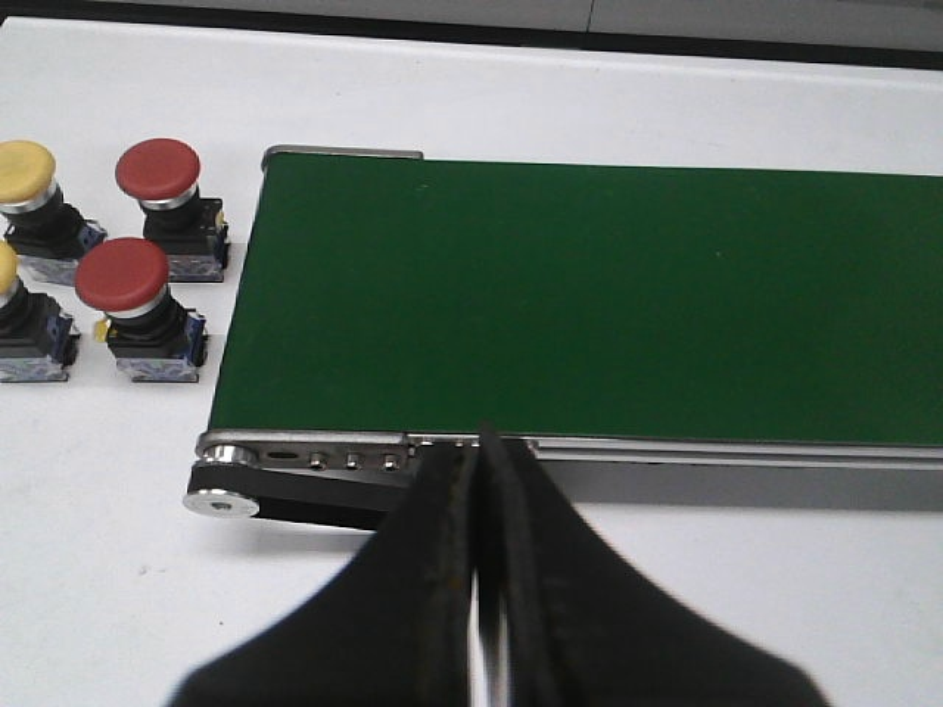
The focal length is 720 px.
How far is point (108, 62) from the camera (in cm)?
49.4
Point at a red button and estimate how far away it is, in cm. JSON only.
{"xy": [158, 168], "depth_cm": 34.2}
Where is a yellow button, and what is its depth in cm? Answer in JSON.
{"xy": [27, 165], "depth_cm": 33.8}
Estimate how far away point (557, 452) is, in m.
0.288
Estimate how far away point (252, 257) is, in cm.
32.7
